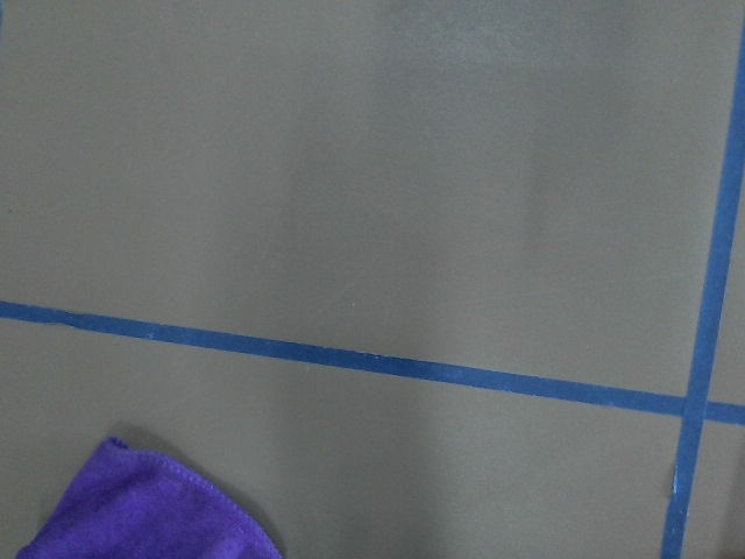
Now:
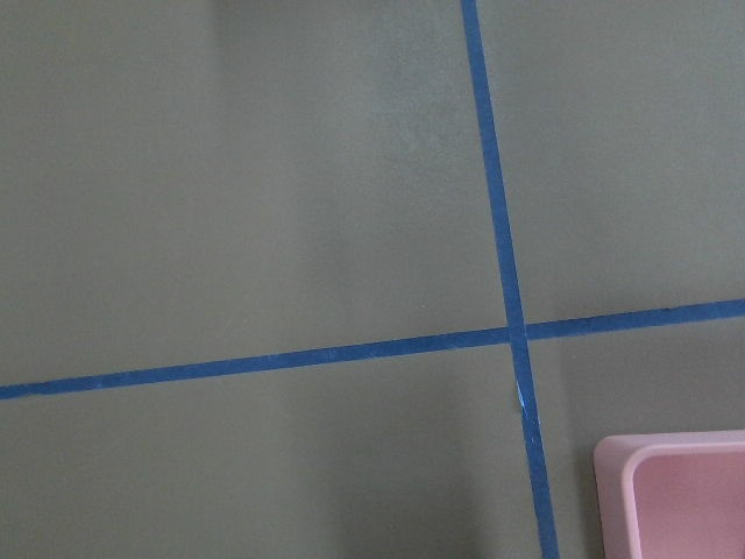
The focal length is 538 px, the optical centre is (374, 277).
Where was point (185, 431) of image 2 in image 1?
[253, 417]
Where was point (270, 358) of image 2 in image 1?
[376, 358]
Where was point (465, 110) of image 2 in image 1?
[717, 98]
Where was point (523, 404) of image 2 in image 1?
[675, 489]
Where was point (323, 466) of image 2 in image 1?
[415, 498]
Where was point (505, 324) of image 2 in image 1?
[684, 394]
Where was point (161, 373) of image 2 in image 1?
[233, 341]
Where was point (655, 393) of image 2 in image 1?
out of view
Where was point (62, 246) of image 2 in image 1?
[119, 140]
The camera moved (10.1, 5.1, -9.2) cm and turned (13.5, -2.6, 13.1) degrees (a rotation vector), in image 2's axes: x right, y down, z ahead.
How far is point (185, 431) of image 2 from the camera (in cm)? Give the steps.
Same point in image 1: (253, 417)
Lens distortion: small
With the camera's turn undone = (253, 417) rotated by (-13.5, 2.6, -13.1) degrees = (321, 586)
Parallax in y = 586 - 431 = 155 px
Pixels from centre = 586 - 277 = 309 px
Depth = (focal length · move down - pixels from centre · move ahead) / parallax = (538 · 5.1 - 309 · (-9.2)) / 155 = (2743.8 - (-2842.8)) / 155 = 5586.6 / 155 = 36.0 cm
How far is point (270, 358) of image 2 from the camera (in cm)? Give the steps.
Same point in image 1: (376, 358)
Lens distortion: small
With the camera's turn undone = (376, 358) rotated by (-13.5, 2.6, -13.1) degrees = (436, 488)
Parallax in x = 436 - 270 = 166 px
Pixels from centre = 436 - 374 = 62 px
Depth = (focal length · move right - pixels from centre · move ahead) / parallax = (538 · 10.1 - 62 · (-9.2)) / 166 = (5433.8 - (-570.4)) / 166 = 6004.2 / 166 = 36.2 cm
